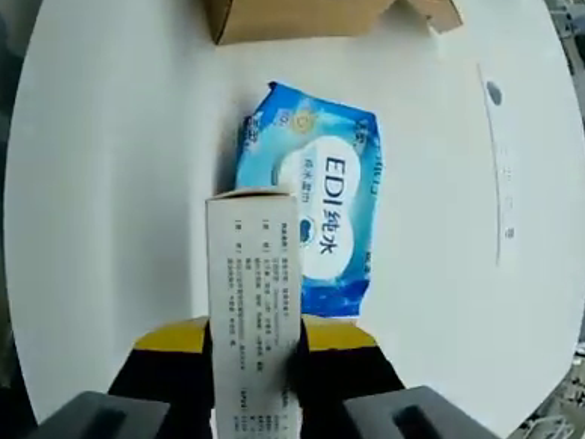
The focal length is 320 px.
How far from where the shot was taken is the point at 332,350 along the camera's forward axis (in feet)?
0.277

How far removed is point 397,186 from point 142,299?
0.256 metres

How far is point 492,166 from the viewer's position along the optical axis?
37.4cm

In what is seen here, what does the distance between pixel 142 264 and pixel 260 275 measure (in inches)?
6.62

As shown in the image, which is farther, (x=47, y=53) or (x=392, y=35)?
(x=392, y=35)

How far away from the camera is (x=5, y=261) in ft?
0.589

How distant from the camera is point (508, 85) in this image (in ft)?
1.349

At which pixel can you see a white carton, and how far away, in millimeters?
(255, 328), 91 millimeters

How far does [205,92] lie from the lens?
9.47 inches

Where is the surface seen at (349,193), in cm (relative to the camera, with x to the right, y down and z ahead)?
(4.4, -1.9, 24.4)

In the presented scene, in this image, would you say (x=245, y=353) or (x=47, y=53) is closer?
(x=245, y=353)

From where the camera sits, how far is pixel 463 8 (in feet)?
1.253

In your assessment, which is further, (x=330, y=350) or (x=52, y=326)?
(x=52, y=326)

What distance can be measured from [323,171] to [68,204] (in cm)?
20.0

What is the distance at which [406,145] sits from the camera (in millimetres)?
314

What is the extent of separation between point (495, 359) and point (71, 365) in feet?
1.786

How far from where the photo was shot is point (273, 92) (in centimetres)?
21.0

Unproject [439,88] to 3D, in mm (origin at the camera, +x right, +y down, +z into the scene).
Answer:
(187, -154, 339)
